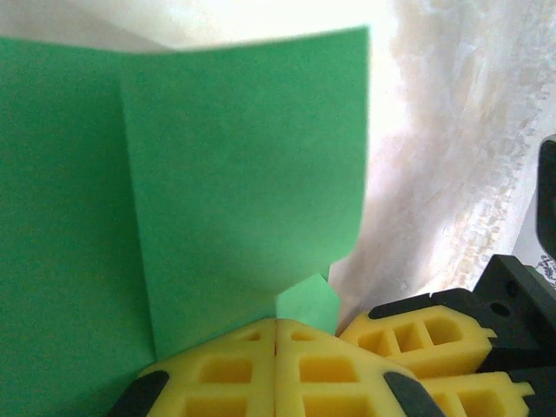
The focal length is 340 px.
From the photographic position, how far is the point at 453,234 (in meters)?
0.216

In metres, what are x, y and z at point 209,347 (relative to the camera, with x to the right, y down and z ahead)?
(-0.014, 0.030, 0.074)

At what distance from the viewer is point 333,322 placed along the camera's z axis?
11.5 centimetres

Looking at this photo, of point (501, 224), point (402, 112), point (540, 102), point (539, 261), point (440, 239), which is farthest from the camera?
point (539, 261)

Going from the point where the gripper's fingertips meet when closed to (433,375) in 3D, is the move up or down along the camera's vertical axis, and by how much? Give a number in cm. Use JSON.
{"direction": "down", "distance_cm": 2.1}

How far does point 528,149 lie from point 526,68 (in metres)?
0.152

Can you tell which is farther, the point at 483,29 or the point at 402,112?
the point at 483,29

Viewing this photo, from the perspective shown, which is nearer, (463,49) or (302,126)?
(302,126)

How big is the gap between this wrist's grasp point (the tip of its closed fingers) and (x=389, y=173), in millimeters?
67

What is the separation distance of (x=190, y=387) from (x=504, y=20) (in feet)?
0.662

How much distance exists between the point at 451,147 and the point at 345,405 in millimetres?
140

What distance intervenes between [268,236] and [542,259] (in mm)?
688

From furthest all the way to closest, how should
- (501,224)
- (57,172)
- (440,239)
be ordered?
1. (501,224)
2. (440,239)
3. (57,172)

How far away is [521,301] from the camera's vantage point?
0.122 m

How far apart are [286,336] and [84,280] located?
4.6 centimetres

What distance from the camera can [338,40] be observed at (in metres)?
0.078

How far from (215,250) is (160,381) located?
0.084 ft

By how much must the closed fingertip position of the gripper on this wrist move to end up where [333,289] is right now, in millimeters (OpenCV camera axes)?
(19, -9, 17)

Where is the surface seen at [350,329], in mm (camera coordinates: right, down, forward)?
(29, 44, 126)

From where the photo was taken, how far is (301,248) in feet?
0.298

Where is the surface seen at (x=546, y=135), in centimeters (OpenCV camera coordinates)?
(33.5, -9.3, 41.2)

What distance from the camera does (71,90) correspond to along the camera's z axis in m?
0.043

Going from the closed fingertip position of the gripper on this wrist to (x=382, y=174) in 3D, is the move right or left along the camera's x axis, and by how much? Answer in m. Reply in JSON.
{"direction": "right", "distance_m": 0.036}

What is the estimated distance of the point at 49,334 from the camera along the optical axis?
0.049 m

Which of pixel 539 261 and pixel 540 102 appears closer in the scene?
pixel 540 102

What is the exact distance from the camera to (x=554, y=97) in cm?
35.9

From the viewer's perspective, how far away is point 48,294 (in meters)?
0.048
